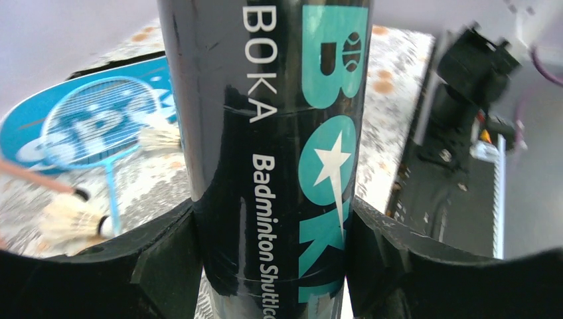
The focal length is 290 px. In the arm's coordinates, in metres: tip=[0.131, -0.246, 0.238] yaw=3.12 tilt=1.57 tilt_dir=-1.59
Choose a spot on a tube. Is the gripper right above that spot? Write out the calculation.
Tube: at (271, 132)
Going straight down, the gripper lands at: (289, 304)
Offset right in the image ≈ 0.003 m
Offset up in the image ≈ -0.029 m (measured in the arm's xy plane; from this camera angle, the point appears above the landing spot)
Image right, in the arm's axes = (cos(yaw), sin(yaw)) = (cos(3.12), sin(3.12)) = (-1.000, 0.022)
Image up, in the arm's axes = (-sin(yaw), cos(yaw)) = (-0.022, -1.000)
Move = offset right · image right + offset up · image up = 0.003 · (-1.000, 0.022) + (-0.029) · (-0.022, -1.000) = (-0.002, 0.029) m
Goal = tip + move = (0.131, -0.246) + (-0.002, 0.029) = (0.129, -0.217) m
Length of the move = √((-0.002)² + 0.029²) = 0.029 m
Lined up (within 0.02 m)? 0.029 ≥ 0.02, so no
